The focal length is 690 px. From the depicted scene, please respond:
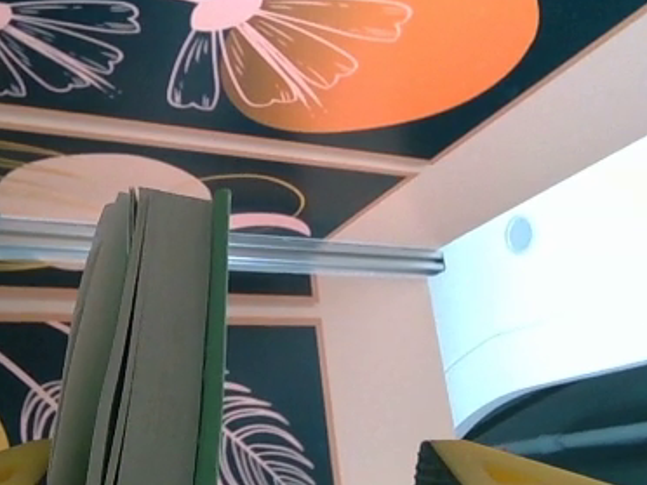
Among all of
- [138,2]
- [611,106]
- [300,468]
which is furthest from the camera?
[300,468]

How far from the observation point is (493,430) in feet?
7.865

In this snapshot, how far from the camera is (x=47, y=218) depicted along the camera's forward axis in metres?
0.804

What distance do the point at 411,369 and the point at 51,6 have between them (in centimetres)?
73.8

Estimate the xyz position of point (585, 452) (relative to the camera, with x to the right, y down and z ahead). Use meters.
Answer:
(0.863, 0.699, 2.422)

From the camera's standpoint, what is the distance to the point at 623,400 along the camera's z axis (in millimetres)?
2498

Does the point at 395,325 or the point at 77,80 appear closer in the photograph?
the point at 77,80

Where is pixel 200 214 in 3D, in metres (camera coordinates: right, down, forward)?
(-0.018, -0.004, 0.097)

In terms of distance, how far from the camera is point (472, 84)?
64.3 centimetres

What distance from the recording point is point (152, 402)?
0.277 ft

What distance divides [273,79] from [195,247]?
516 millimetres

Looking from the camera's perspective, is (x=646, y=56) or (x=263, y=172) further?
(x=263, y=172)

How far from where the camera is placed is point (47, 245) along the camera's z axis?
0.815 metres

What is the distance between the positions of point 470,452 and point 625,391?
2667 mm

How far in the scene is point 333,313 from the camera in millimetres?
997

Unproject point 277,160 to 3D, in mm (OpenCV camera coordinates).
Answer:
(-51, -89, 743)

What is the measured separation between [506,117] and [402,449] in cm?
49.3

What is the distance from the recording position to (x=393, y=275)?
106.8 centimetres

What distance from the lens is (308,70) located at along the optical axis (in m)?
0.587

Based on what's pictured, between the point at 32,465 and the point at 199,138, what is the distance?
61.2cm

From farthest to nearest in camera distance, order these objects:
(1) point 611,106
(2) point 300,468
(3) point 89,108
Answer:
(2) point 300,468 > (1) point 611,106 > (3) point 89,108

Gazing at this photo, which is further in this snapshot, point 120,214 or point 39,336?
point 39,336

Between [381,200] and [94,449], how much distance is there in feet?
2.667
